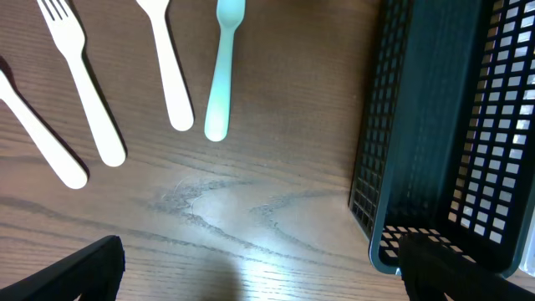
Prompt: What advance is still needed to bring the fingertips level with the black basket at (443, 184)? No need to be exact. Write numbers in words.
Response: One hundred seventy-six millimetres.

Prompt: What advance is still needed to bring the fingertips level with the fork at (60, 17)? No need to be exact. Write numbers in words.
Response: One hundred ninety-five millimetres.

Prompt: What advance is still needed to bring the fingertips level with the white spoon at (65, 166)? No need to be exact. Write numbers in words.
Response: One hundred fifty-three millimetres.

